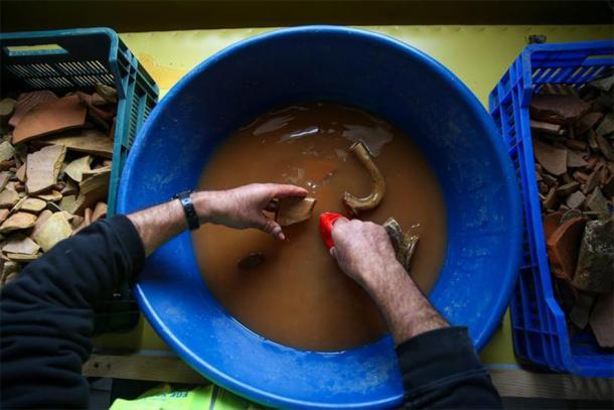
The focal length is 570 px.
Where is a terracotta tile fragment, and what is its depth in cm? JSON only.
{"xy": [50, 119], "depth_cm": 104.8}
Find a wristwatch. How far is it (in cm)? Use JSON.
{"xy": [188, 209], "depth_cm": 89.6}
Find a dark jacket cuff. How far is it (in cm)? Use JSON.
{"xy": [437, 359], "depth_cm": 75.5}
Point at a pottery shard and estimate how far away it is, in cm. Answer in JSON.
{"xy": [84, 142], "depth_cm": 104.2}
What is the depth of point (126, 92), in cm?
97.1
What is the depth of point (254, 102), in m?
1.035
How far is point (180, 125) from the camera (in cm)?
95.3
